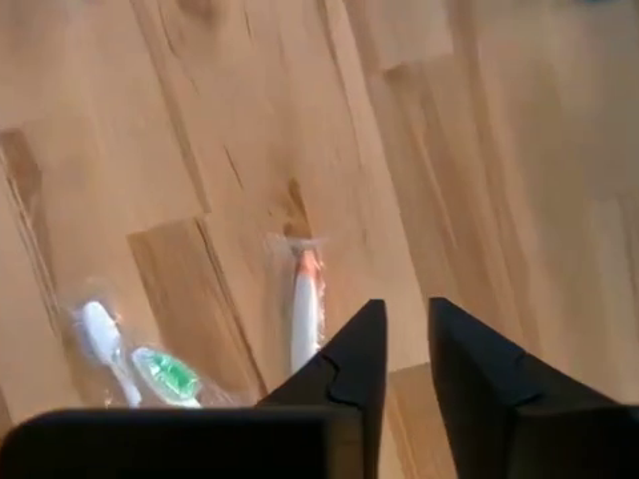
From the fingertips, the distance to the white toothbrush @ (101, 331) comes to 18 centimeters.
